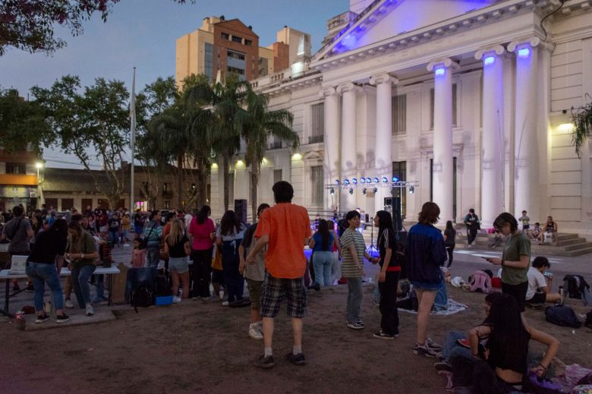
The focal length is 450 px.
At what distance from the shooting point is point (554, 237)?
16.9 metres

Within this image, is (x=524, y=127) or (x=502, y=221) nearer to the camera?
(x=502, y=221)

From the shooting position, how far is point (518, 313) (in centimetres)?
382

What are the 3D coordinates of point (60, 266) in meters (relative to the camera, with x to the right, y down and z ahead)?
(-3.60, 1.07, 6.89)

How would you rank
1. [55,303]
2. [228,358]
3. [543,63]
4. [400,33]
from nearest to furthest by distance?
[228,358]
[55,303]
[543,63]
[400,33]

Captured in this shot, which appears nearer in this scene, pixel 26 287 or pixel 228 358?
pixel 228 358

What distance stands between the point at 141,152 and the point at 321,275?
28.1 metres

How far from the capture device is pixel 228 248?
25.4 ft

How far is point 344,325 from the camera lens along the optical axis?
669 cm

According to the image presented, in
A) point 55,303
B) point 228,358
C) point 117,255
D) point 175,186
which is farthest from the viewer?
point 175,186

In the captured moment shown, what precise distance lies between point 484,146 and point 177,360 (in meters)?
18.3

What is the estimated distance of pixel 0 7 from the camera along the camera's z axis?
297 inches

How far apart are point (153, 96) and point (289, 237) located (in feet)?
117

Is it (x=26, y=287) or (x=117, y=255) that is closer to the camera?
(x=26, y=287)

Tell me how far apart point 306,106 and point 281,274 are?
87.7 ft

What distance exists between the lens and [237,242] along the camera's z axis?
25.6 feet

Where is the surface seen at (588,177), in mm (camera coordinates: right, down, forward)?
(11967, -807, 18469)

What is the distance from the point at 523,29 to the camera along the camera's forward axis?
18.6 metres

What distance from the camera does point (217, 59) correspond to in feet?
227

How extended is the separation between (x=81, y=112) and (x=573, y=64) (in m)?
31.5

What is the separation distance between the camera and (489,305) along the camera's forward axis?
4.23 metres

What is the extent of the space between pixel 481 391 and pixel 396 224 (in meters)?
10.9

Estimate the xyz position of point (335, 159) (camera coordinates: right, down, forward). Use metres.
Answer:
(2.34, -2.27, 27.06)
